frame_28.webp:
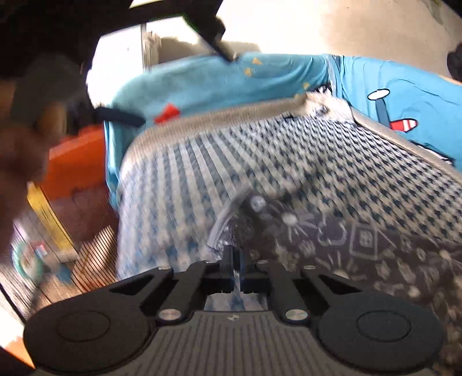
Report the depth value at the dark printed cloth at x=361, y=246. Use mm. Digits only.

174

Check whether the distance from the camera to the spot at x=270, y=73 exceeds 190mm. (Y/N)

Y

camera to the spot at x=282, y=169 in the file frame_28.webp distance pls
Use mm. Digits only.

289

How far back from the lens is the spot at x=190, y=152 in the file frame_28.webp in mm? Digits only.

361

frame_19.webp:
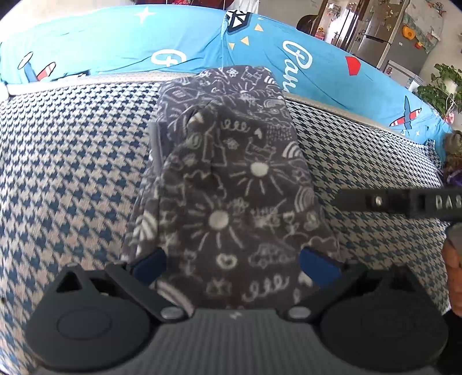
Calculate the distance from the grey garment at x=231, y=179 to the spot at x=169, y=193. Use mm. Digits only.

62

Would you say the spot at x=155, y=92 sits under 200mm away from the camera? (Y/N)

N

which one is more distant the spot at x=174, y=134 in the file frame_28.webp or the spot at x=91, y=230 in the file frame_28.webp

spot at x=91, y=230 in the file frame_28.webp

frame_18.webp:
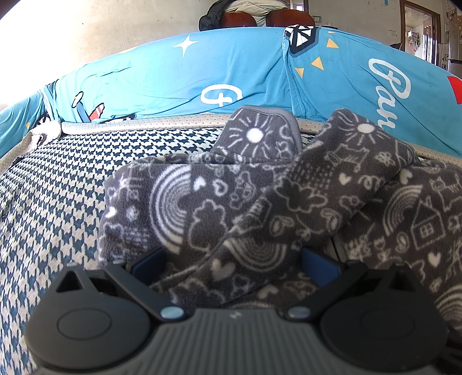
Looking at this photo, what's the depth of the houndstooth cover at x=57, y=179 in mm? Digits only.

258

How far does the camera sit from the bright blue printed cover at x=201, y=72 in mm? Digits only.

324

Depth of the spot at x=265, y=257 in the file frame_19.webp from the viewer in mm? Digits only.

165

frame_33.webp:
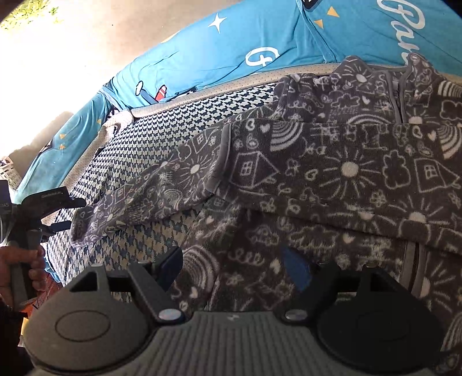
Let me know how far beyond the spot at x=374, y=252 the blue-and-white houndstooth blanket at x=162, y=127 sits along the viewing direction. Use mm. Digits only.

335

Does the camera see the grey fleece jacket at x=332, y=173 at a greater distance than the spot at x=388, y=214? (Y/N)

Y

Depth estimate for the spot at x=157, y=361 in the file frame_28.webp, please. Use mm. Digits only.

37

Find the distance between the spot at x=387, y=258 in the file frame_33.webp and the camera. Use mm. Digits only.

118

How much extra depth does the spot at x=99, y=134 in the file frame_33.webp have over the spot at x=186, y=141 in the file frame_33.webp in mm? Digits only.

256

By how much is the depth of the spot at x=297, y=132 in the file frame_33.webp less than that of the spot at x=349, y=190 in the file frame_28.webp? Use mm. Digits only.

35

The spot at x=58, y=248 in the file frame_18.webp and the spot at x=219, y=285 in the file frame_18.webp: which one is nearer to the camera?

spot at x=219, y=285 in the file frame_18.webp

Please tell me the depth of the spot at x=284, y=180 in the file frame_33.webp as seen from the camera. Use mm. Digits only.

193

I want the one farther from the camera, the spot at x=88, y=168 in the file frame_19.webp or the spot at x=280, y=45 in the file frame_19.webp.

spot at x=280, y=45 in the file frame_19.webp

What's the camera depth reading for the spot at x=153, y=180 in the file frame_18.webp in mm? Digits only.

167

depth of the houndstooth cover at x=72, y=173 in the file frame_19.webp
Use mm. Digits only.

206

